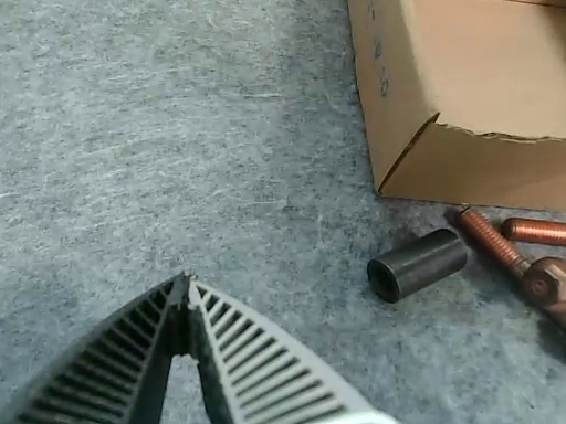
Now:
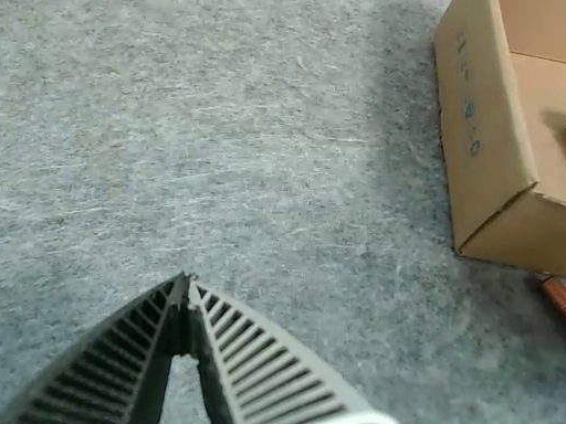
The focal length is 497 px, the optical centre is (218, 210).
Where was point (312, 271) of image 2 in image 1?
[234, 230]
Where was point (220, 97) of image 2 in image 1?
[129, 65]
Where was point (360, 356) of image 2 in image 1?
[287, 308]
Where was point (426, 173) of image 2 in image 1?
[343, 121]
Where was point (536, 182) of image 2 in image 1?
[438, 113]
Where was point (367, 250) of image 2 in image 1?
[288, 203]
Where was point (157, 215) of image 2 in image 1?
[71, 194]
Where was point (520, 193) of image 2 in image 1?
[424, 127]
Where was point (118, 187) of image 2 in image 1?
[27, 169]
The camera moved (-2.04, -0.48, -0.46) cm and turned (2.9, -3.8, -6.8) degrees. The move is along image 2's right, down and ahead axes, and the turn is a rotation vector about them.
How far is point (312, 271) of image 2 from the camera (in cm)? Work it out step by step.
Same point in image 1: (234, 230)
Lens distortion: small
Corrected for the turn = (234, 230) rotated by (-2.9, 3.8, 6.8) degrees = (263, 259)
Parallax in x = 263 - 312 = -49 px
Pixels from centre = 263 - 218 = 45 px
Depth = (focal length · move right - pixels from centre · move ahead) / parallax = (497 · (-2.04) - 45 · (-0.46)) / (-49) = (-1013.88 - (-20.7)) / (-49) = -993.18 / (-49) = 20.3 cm
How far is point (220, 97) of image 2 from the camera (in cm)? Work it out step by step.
Same point in image 1: (129, 65)
Lens distortion: small
Corrected for the turn = (129, 65) rotated by (-2.9, 3.8, 6.8) degrees = (179, 86)
Parallax in x = 179 - 220 = -41 px
Pixels from centre = 179 - 218 = -39 px
Depth = (focal length · move right - pixels from centre · move ahead) / parallax = (497 · (-2.04) - (-39) · (-0.46)) / (-41) = (-1013.88 - 17.94) / (-41) = -1031.82 / (-41) = 25.2 cm
